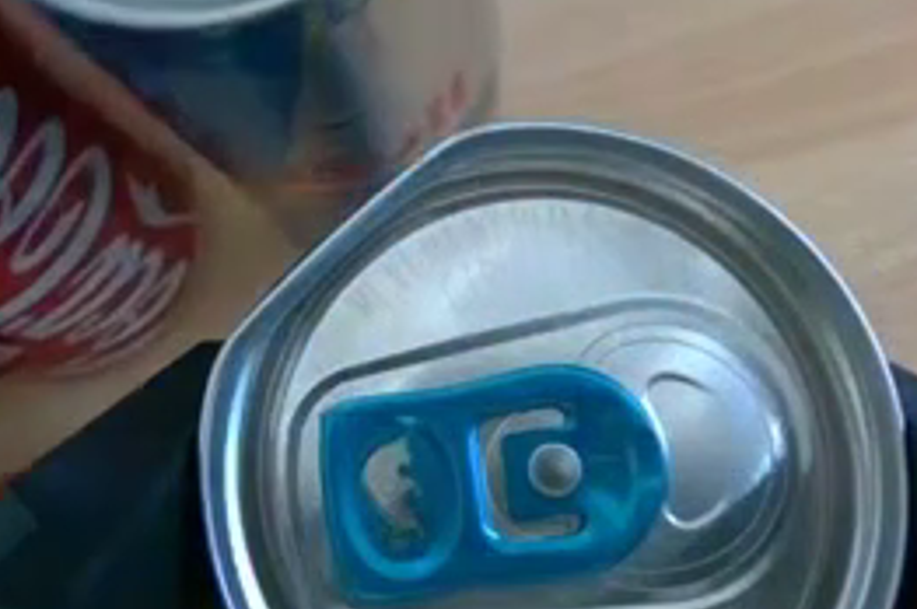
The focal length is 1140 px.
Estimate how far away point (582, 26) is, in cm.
23.3
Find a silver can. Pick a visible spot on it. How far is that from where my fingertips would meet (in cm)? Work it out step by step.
Where the fingertips would meet: pixel (483, 388), depth ≈ 11.0 cm
Silver can: pixel (558, 425), depth ≈ 8.0 cm
Forward = object depth − fingertip depth = 8.0 − 11.0 = -3.0 cm
Right of the fingertips ≈ 0.3 cm
Down from the fingertips ≈ -0.3 cm
Total distance = √(forward² + right² + down²) = √((-3.0)² + 0.3² + (-0.3)²) = 3.0 cm
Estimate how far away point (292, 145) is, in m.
0.133
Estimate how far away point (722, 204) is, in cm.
8.6
